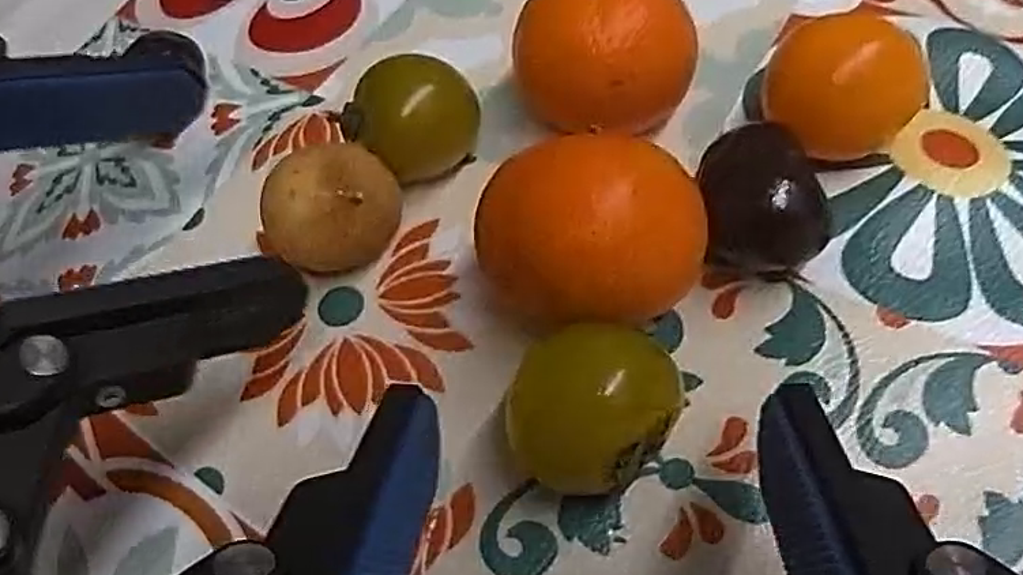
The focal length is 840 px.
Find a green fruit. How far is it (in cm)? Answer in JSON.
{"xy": [594, 408], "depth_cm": 12.0}
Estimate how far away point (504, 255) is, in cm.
13.6
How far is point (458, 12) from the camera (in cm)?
21.9
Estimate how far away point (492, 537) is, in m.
0.13
